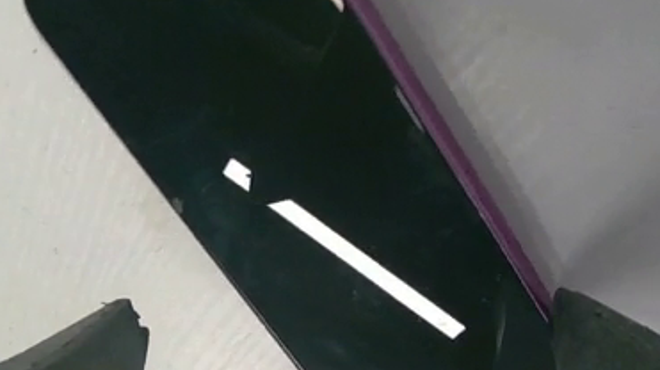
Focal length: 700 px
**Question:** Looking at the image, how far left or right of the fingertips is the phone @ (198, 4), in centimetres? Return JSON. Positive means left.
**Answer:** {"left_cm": 3.1}

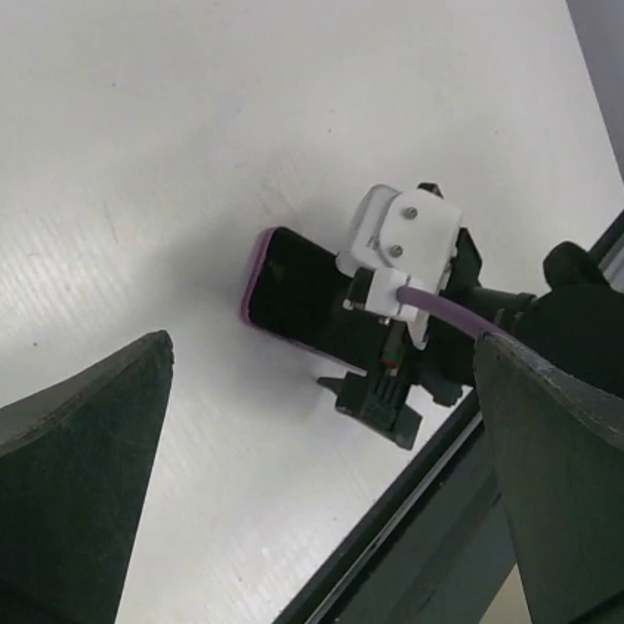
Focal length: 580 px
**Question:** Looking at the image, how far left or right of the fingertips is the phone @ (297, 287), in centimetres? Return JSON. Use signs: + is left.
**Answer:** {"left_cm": 2.0}

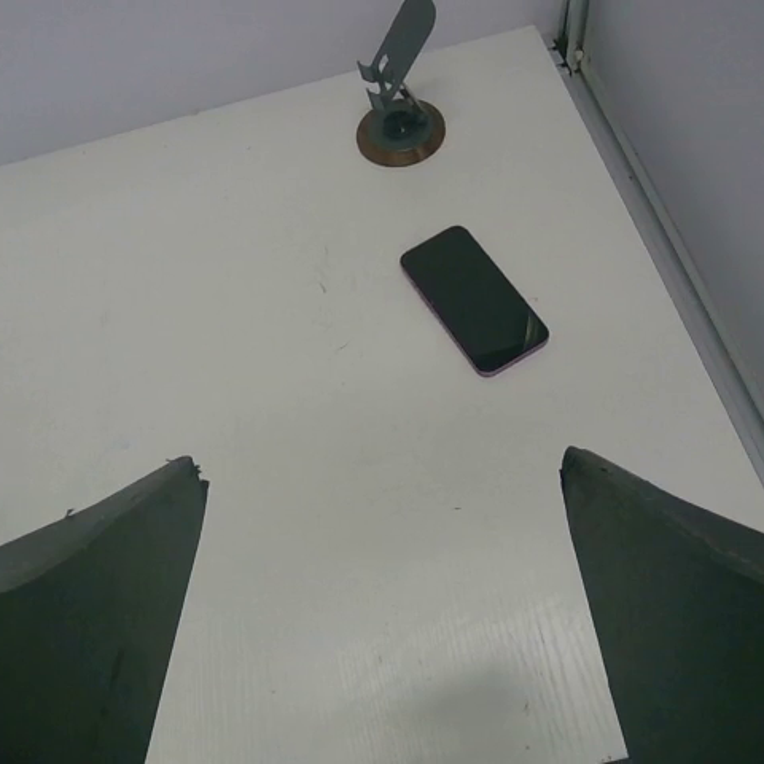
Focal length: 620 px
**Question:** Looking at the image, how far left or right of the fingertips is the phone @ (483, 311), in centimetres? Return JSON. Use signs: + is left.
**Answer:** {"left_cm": -8.4}

